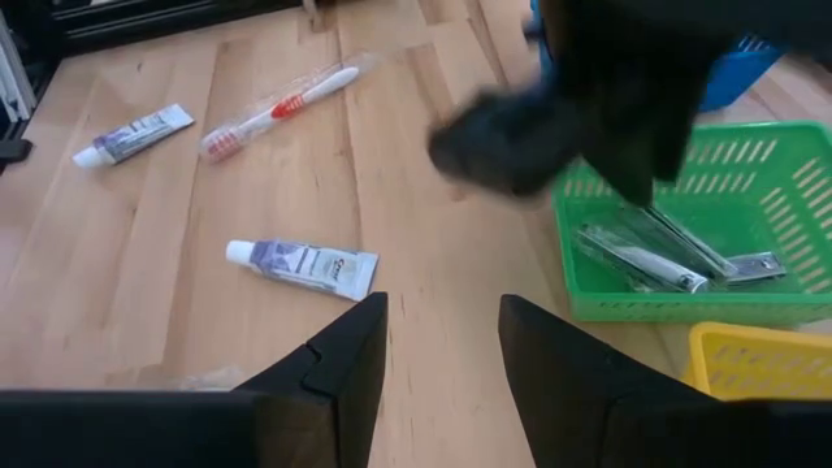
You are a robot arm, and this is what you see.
How long would the white tube at (330,271) be if I held it up to a ruler? Measure in centimeters.
I make the white tube at (330,271) about 10.1 centimeters.
From the camera's point of view, is the yellow basket or the white tube at (330,271) farther away?
The farther one is the white tube.
Straight-line distance, the white tube at (330,271) to the yellow basket at (752,363)? Measure in centimeters.
~22.9 centimeters
Can you estimate how wide the white tube at (330,271) actually is? Measure in centimeters.
The white tube at (330,271): about 2.7 centimeters.
Depth to the toothbrush, please. Measure in centimeters.
Maybe 36.4 centimeters.
